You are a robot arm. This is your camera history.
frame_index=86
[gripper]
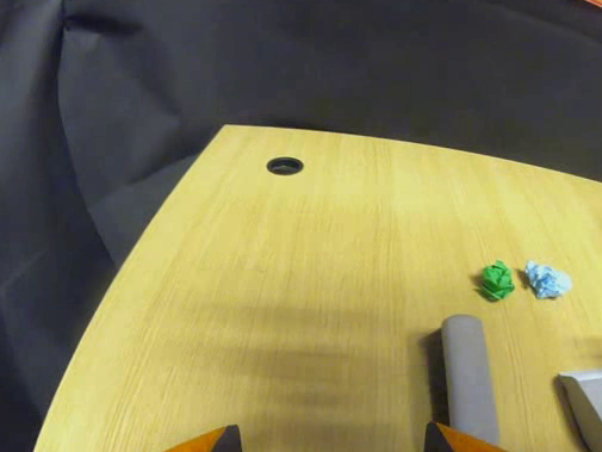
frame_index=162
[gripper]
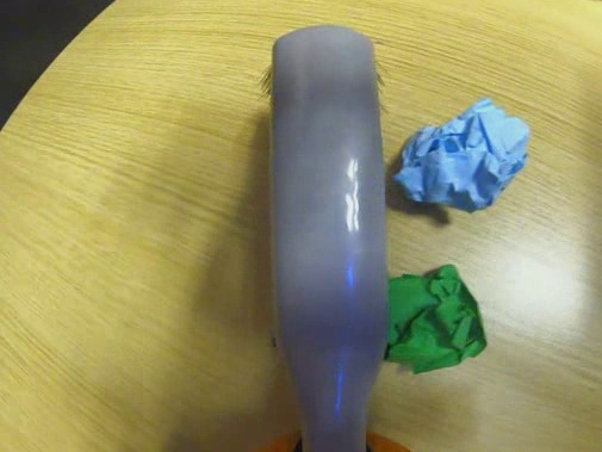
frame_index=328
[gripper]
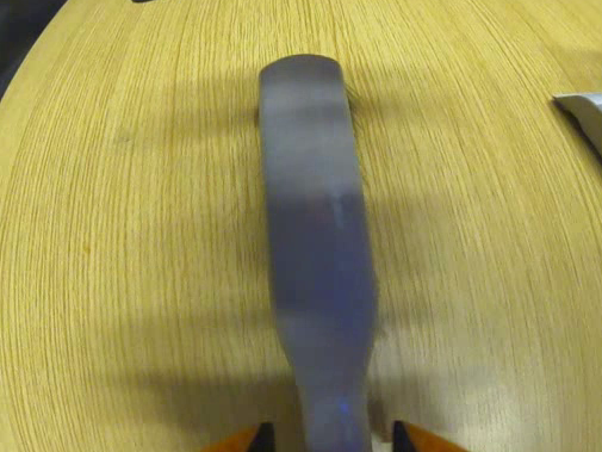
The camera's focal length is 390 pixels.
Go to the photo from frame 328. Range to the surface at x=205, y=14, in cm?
About 26.7cm.
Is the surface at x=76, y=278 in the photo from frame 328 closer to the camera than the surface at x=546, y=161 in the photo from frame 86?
Yes.
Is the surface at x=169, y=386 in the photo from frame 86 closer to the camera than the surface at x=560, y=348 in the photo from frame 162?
No.
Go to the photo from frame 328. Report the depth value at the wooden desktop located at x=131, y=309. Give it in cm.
About 18.4cm.
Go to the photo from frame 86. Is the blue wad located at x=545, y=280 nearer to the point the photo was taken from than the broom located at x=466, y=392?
No.
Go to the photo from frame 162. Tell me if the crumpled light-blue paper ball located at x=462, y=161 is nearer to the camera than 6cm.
No.
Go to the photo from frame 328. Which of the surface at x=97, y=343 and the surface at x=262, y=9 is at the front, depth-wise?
The surface at x=97, y=343.
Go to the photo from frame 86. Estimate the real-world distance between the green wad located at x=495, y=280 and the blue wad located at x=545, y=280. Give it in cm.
About 7.7cm.
